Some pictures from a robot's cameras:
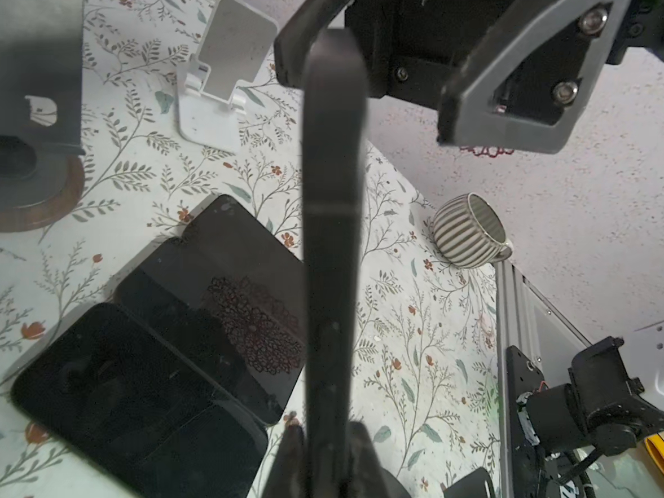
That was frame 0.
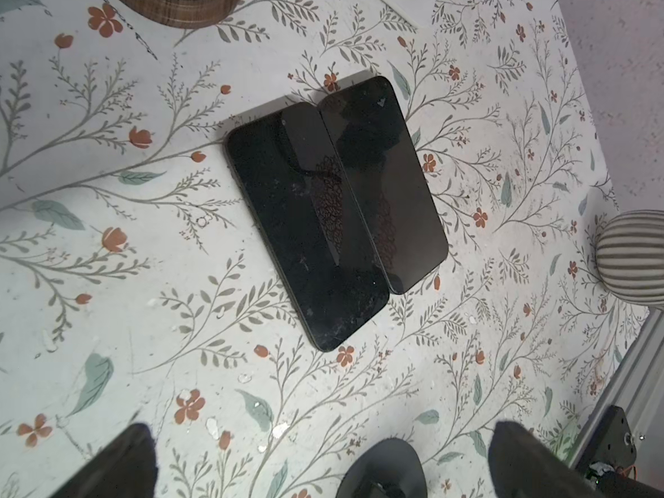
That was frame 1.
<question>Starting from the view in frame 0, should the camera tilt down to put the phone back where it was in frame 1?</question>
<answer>Yes.</answer>
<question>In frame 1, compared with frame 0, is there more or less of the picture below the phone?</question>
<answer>More.</answer>
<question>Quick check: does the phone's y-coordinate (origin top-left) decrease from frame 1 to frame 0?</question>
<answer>No.</answer>
